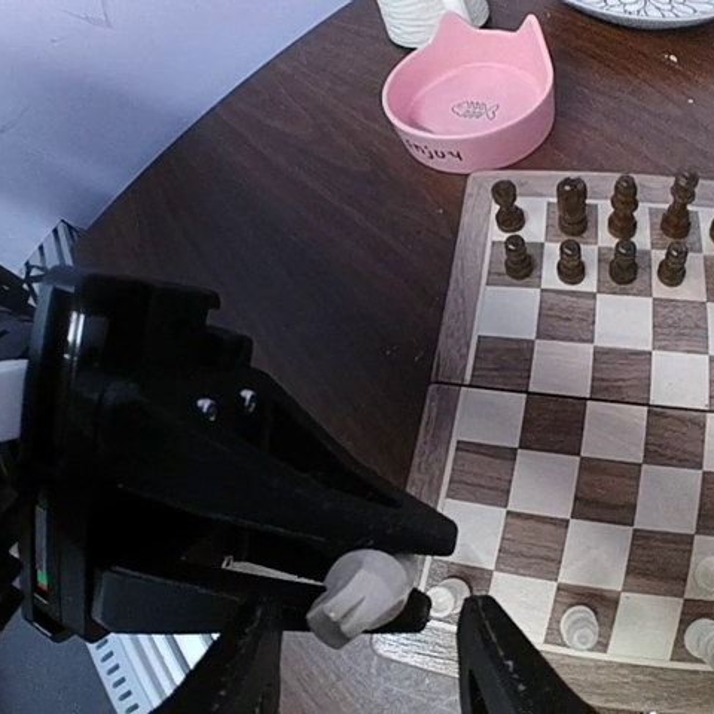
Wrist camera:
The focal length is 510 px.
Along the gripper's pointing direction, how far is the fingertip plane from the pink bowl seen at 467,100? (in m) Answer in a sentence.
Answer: Measured along the approach axis, the fingertips are short of the pink bowl seen at 467,100 by 0.338 m.
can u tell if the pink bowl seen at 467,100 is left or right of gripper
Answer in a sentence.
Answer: Aligning the TCP with the pink bowl seen at 467,100 requires a shift to the right.
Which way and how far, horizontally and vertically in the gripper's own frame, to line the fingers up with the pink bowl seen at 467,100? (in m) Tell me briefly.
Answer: Move 0.079 m right and 0.125 m up.
